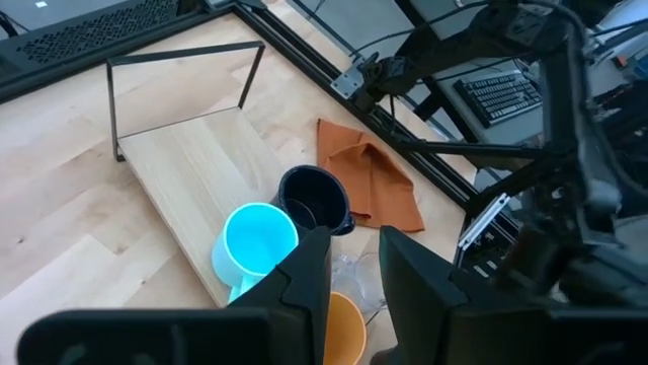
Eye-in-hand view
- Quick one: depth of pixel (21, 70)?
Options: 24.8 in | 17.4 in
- 17.4 in
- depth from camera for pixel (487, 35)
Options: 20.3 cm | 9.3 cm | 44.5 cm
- 44.5 cm
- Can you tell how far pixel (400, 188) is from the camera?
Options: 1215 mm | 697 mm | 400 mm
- 697 mm
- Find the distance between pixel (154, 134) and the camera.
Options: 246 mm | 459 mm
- 459 mm
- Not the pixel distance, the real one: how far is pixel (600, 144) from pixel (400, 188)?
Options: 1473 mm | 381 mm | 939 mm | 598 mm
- 381 mm
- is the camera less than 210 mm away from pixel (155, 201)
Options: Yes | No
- No
